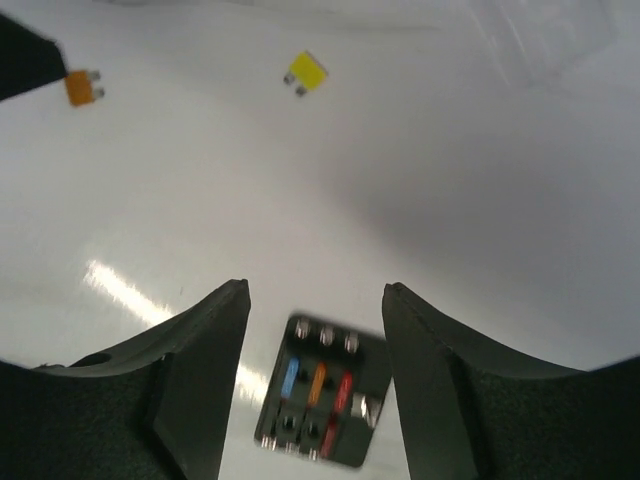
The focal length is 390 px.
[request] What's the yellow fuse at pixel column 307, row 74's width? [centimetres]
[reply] around 1.9 centimetres
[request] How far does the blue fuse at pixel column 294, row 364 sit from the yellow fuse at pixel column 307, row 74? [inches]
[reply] around 6.7 inches
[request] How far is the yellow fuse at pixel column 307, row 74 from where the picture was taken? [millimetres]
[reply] around 222 millimetres
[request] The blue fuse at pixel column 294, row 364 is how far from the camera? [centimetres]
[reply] around 23.5 centimetres
